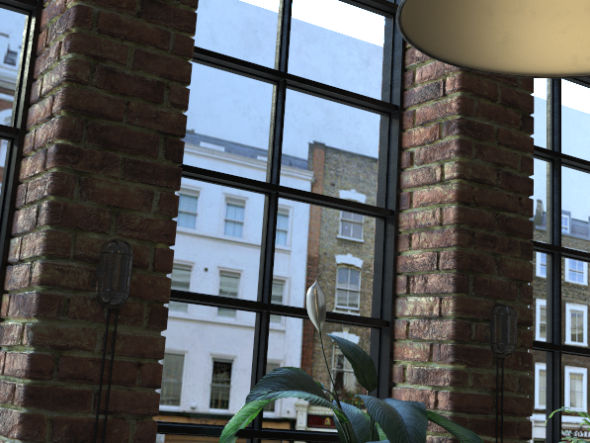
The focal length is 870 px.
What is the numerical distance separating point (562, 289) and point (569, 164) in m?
0.46

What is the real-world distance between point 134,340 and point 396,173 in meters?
1.16

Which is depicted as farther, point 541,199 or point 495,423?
point 541,199

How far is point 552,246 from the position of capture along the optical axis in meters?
3.19

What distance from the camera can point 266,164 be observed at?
2548 millimetres

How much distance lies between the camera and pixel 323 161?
8.77 ft

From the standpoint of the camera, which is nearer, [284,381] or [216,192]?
[284,381]

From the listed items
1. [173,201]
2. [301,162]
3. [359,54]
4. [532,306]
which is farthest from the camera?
[532,306]

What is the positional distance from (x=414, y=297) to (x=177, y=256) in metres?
0.75

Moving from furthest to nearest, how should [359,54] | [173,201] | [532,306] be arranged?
[532,306], [359,54], [173,201]

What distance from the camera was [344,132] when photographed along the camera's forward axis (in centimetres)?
273

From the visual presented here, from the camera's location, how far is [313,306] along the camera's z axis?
2313 mm

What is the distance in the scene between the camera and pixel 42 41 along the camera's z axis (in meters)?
2.08

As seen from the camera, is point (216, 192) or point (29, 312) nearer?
point (29, 312)

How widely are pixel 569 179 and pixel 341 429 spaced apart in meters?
1.50

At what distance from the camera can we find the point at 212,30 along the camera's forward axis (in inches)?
97.9

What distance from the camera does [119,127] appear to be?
6.42 ft

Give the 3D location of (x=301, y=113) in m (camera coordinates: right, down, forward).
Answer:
(0.02, -0.33, 2.64)

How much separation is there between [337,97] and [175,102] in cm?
80

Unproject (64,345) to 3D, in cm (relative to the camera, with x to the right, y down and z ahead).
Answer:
(-49, 27, 183)

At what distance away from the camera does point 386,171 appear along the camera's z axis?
111 inches

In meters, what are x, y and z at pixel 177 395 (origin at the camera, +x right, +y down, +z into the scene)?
(-0.31, 0.46, 2.30)

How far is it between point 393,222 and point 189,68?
950mm
